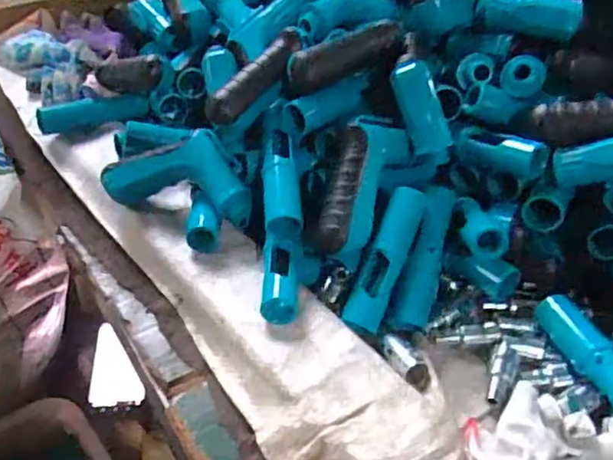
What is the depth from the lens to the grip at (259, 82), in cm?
53.0
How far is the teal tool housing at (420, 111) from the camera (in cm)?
50.3
